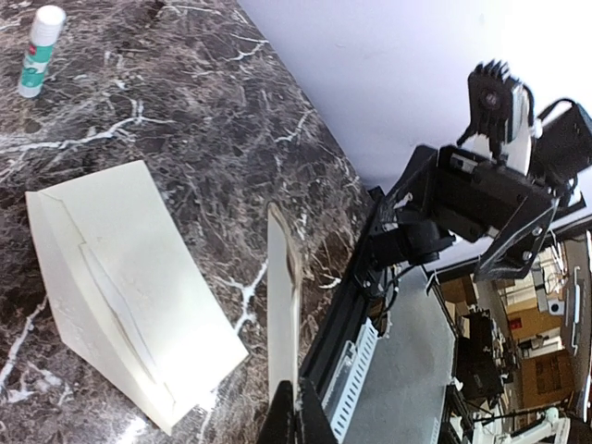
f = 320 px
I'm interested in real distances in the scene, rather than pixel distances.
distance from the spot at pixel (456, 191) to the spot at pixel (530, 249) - 8.1 centimetres
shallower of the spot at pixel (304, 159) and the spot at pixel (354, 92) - the spot at pixel (304, 159)
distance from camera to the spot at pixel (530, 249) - 17.7 centimetres
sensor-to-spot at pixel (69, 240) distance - 20.7 centimetres
